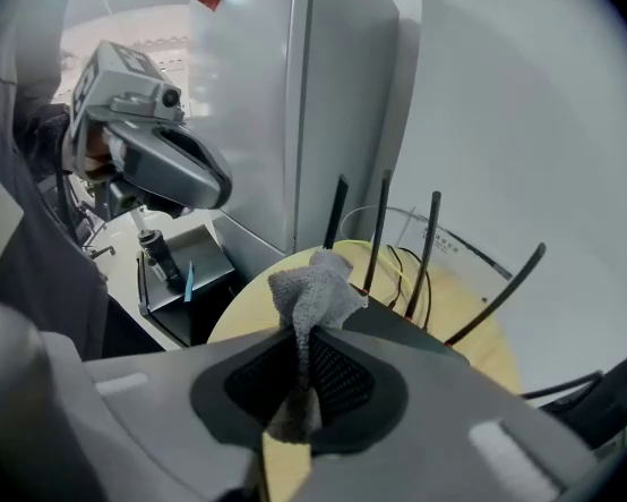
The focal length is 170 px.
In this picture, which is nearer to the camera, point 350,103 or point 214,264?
point 350,103

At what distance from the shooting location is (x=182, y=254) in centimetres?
62.6

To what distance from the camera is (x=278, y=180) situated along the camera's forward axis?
1.034 ft

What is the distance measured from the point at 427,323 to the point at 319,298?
26.7 cm

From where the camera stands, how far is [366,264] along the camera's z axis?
0.38m

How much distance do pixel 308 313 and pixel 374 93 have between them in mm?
619

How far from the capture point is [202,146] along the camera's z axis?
0.362 ft

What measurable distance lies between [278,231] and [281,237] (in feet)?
0.05

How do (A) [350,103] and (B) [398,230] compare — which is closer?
(A) [350,103]

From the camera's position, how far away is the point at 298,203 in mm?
389

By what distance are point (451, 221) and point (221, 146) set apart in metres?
0.63

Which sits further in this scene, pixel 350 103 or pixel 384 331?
pixel 350 103

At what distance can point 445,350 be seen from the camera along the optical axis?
0.19m

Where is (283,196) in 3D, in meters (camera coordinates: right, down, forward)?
(-0.060, -0.110, 0.332)

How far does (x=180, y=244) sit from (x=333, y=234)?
0.80 meters

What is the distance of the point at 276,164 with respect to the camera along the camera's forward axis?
0.977 feet

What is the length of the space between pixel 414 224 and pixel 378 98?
42.5 cm

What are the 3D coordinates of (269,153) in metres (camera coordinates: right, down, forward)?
(-0.082, -0.188, 0.293)

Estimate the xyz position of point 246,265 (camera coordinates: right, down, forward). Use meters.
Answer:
(-0.270, 0.061, 0.653)

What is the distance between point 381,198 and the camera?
197 mm

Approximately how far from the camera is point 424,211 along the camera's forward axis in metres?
0.41

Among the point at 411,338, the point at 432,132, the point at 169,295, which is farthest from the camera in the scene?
the point at 169,295

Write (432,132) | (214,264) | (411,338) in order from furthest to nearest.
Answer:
1. (214,264)
2. (432,132)
3. (411,338)
